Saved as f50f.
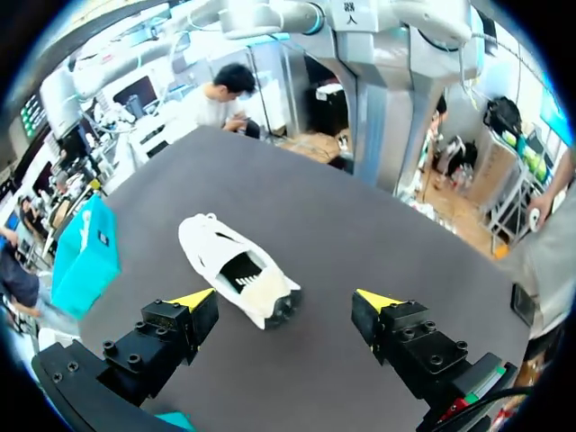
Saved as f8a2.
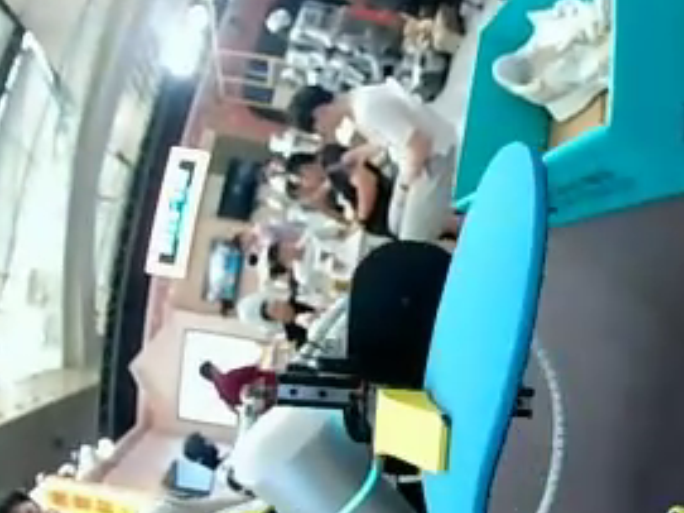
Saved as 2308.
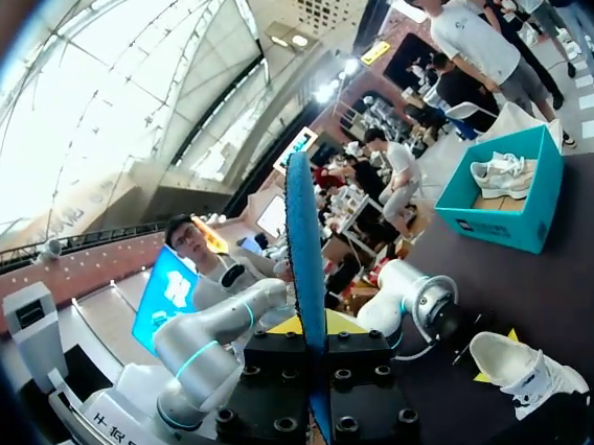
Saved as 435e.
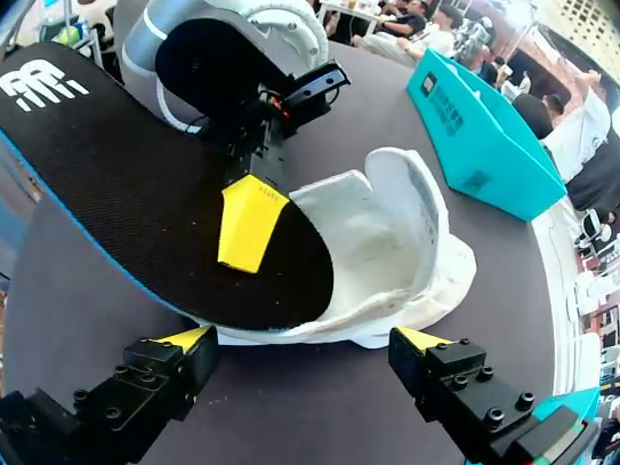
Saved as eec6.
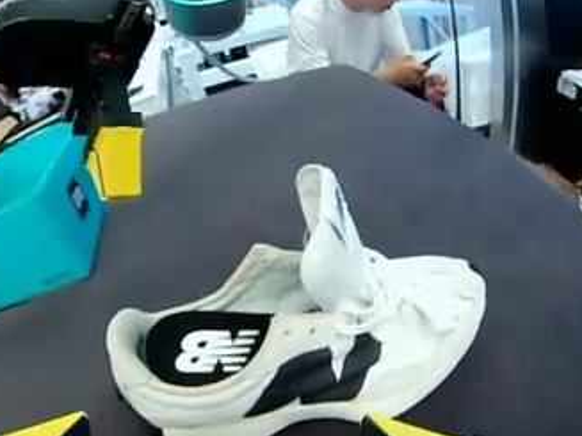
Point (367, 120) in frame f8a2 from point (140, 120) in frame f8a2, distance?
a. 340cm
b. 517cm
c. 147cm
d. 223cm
b
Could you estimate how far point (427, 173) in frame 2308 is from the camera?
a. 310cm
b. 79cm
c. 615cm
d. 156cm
a
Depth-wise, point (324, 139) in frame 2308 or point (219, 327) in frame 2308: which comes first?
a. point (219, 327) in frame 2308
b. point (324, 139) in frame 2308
a
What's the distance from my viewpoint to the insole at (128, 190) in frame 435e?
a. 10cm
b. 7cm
b
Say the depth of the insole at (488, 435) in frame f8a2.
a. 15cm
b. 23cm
a
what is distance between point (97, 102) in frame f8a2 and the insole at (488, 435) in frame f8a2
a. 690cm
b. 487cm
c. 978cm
a
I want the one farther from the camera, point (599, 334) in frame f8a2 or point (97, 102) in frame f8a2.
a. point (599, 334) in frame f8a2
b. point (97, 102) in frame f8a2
b
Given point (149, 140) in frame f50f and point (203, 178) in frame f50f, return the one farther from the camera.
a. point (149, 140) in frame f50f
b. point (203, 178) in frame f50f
a
